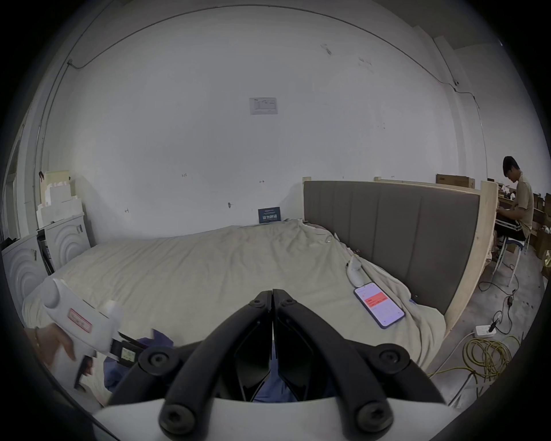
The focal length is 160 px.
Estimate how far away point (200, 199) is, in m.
1.182
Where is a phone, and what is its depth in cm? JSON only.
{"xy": [381, 307], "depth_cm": 33.1}
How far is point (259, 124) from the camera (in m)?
1.140
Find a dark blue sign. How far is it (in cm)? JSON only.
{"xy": [267, 215], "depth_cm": 131.3}
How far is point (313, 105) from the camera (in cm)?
117.4
